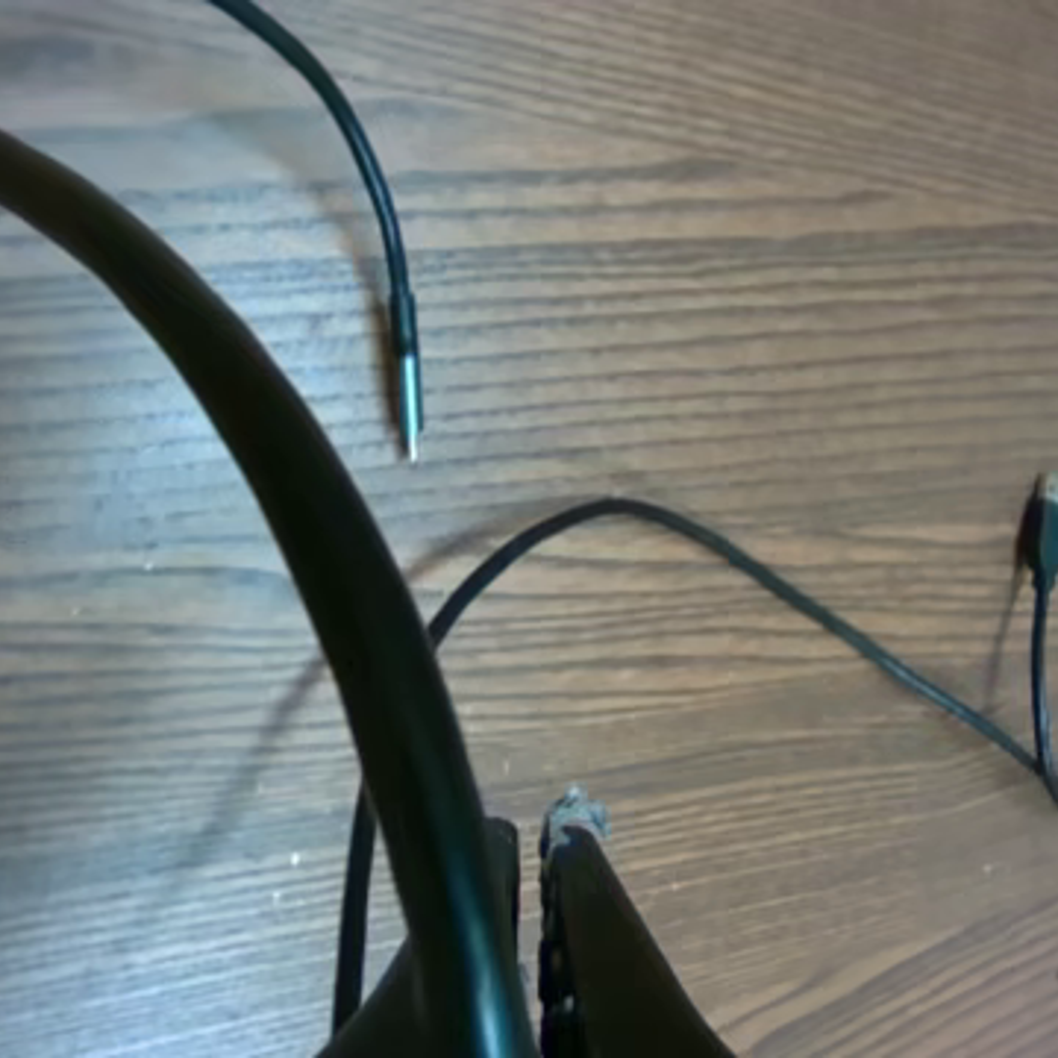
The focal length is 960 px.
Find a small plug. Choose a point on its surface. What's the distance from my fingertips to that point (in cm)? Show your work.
Where the fingertips would meet: at (533, 869), depth ≈ 9.5 cm
Small plug: at (1047, 509), depth ≈ 38.2 cm
Forward = object depth - fingertip depth = 38.2 - 9.5 = 28.7 cm
Right of the fingertips ≈ 20.4 cm
Down from the fingertips ≈ -4.2 cm
Straight-line distance = √(forward² + right² + down²) = √(28.7² + 20.4² + (-4.2)²) = 35.5 cm
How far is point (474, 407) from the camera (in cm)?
26.8
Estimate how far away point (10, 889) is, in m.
0.221
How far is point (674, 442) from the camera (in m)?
0.300
